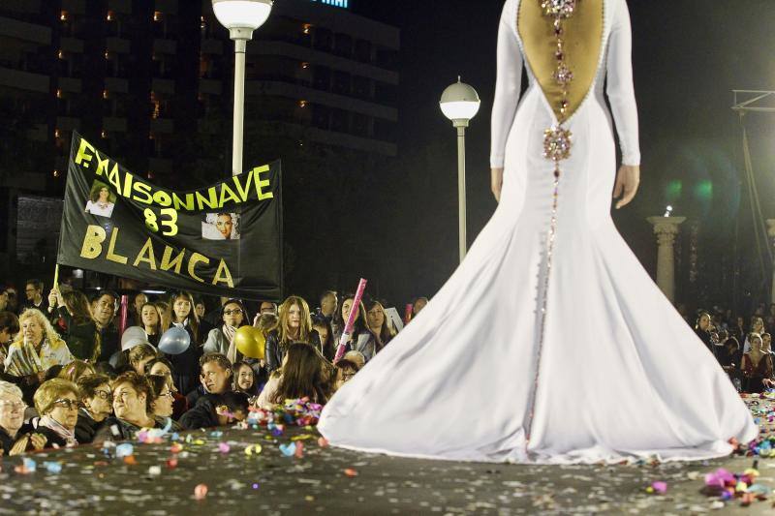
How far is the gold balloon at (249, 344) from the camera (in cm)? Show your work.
Opposite edges: (249, 325), (249, 358)
Physical size ≈ 28.4 cm
Apparent size = 358 - 325 = 33 px
Focal length ≈ 1280 px
Distance = focal length · physical size / apparent size = 1280 · 28.4 / 33 = 1101.6 cm
